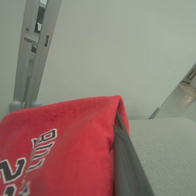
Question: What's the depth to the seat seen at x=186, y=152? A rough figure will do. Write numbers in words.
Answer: Forty-four centimetres.

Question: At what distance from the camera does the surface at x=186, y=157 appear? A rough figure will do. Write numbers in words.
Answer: Forty-two centimetres.

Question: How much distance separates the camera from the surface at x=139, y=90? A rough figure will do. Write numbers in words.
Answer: Eighty-three centimetres.

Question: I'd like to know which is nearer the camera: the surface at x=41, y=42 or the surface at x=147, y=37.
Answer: The surface at x=41, y=42.

